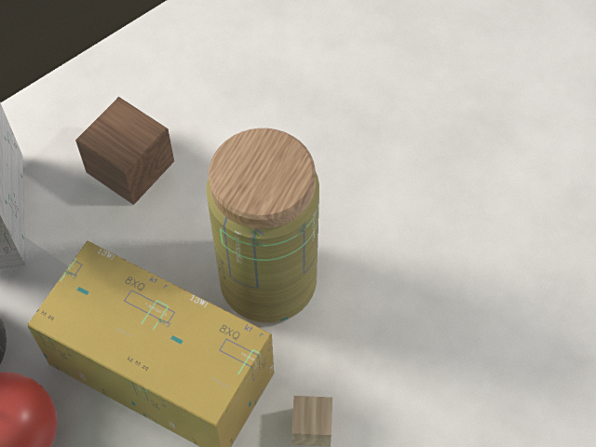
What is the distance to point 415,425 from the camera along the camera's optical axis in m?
0.715

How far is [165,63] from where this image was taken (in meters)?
0.852

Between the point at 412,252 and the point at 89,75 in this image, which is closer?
the point at 412,252

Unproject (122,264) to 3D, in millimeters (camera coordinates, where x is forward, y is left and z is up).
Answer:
(691, 111, -26)

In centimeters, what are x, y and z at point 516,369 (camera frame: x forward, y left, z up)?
(73.3, -14.6, -9.7)

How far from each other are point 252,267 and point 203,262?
109 millimetres

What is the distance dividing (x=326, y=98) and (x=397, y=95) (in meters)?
0.054

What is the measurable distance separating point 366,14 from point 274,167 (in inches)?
11.22

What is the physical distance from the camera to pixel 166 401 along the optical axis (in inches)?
25.73

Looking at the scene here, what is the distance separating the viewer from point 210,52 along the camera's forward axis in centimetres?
85.7

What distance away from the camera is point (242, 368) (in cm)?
65.8

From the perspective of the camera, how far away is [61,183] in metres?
0.801

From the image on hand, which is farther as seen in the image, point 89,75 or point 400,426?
point 89,75

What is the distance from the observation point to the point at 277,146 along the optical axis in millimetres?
639

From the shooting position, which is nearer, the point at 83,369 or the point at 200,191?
the point at 83,369

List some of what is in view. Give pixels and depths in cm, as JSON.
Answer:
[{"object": "block", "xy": [126, 150], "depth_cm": 76.0}, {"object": "box", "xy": [154, 347], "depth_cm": 66.4}]

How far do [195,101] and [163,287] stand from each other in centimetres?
20.1

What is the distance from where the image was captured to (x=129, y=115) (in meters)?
0.774
